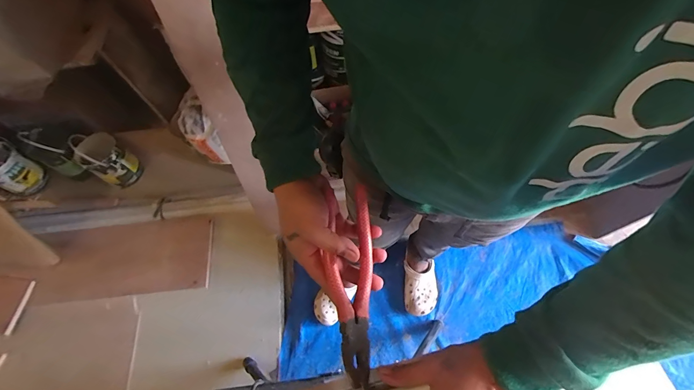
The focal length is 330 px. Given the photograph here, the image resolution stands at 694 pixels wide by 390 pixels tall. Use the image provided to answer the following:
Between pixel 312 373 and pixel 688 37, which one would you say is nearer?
pixel 688 37

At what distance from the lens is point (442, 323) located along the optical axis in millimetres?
1202

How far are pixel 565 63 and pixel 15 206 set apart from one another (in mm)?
2250

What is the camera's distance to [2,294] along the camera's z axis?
1346 millimetres

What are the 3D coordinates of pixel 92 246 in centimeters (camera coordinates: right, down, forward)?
(-111.9, 22.5, 144.0)

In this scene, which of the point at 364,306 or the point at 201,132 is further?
the point at 201,132

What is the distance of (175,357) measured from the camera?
1.189m

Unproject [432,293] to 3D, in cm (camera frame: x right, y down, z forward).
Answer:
(31.6, 36.6, 121.8)

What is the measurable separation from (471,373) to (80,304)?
1593 millimetres

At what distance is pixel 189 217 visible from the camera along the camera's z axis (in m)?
1.394

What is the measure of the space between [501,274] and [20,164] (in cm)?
223.2

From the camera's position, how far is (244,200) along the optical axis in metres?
1.446

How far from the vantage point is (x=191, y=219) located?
1.389 meters

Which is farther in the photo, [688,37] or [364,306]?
[364,306]

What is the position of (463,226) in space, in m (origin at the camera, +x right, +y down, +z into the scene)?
(0.199, 0.054, 0.561)

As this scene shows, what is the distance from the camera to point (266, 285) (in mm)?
1323

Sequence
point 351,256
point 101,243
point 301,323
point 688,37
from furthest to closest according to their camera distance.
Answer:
point 101,243
point 301,323
point 351,256
point 688,37

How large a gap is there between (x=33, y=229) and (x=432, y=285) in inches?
69.02

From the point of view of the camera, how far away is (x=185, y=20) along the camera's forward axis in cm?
71.5

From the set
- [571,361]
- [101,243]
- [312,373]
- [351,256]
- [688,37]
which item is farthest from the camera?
[101,243]

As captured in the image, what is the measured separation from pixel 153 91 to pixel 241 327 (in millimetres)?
1062

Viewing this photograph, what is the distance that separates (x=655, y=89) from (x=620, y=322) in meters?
0.172

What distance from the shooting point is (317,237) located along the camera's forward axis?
0.349 meters
